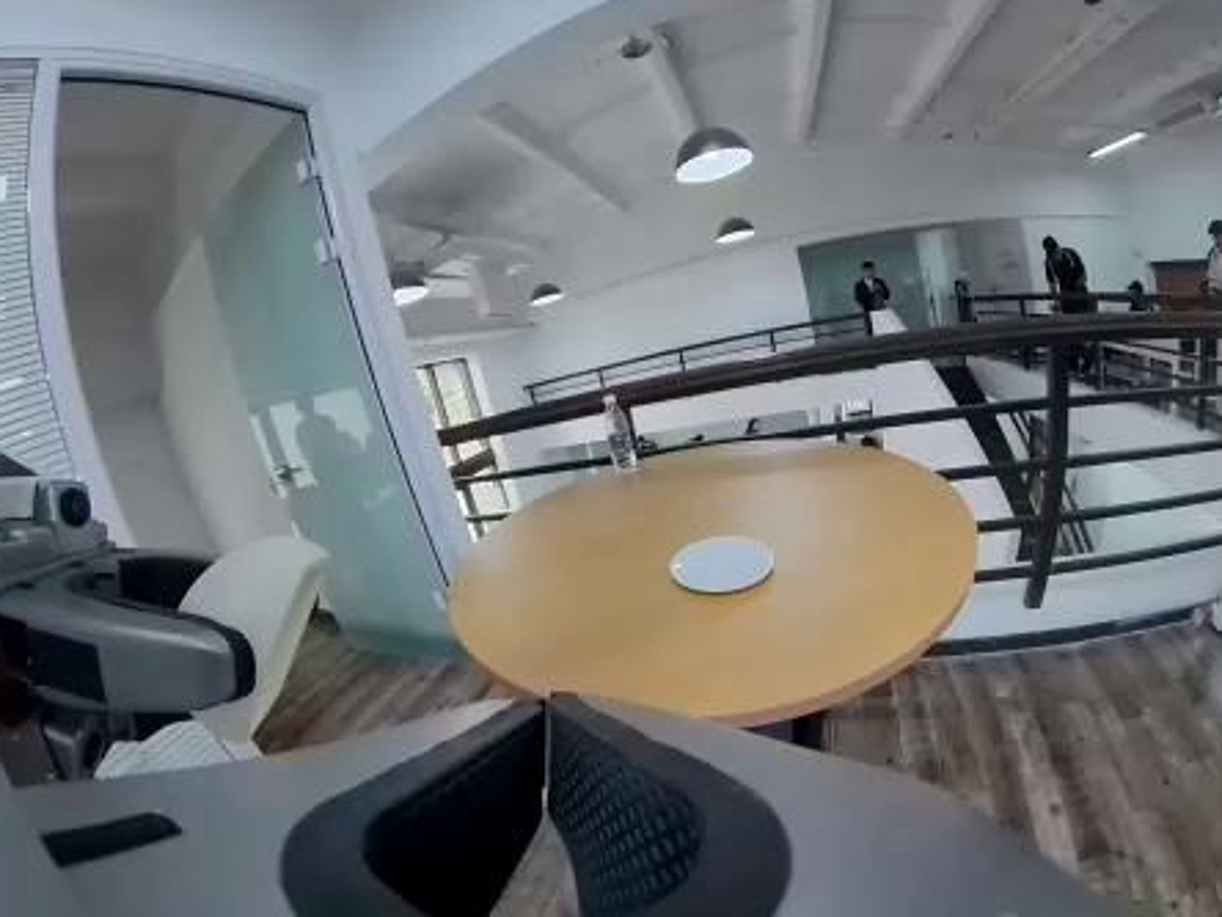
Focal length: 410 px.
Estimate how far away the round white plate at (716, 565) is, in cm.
61.1
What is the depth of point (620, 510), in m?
0.941
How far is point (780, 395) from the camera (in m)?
5.714
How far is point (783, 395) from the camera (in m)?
5.702
